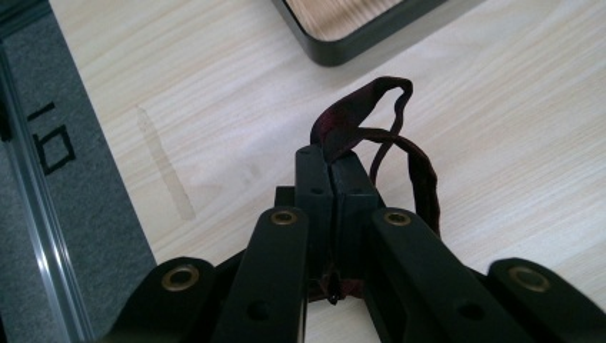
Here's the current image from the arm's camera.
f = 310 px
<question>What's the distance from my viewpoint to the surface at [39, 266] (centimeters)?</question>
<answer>About 89 cm</answer>
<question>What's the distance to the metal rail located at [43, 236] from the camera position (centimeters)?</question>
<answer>About 90 cm</answer>
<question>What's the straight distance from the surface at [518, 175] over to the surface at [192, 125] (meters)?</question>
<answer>About 0.20 m</answer>
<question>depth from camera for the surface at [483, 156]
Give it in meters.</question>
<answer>About 0.18 m</answer>
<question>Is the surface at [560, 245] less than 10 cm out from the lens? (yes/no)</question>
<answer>No</answer>
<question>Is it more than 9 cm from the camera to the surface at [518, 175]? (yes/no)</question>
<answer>Yes</answer>
